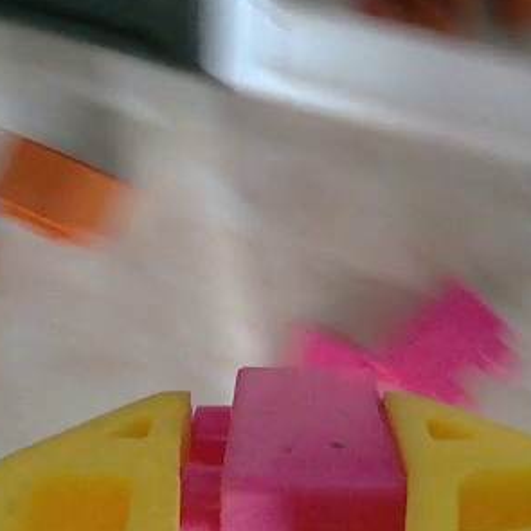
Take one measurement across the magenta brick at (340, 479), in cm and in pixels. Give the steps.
Real span ≈ 1.8 cm
Opposite edges: (222, 479), (405, 479)
Apparent span = 405 - 222 = 183 px
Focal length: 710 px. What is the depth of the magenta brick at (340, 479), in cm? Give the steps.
Depth = focal length * real span / apparent span = 710 * 1.8 / 183 = 7.0 cm
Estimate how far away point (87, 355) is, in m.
0.227
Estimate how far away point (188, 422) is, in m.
0.081
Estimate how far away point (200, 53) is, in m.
0.197
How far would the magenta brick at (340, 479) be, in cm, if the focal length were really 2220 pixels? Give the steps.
Depth = focal length * real span / apparent span = 2220 * 1.8 / 183 = 21.8 cm
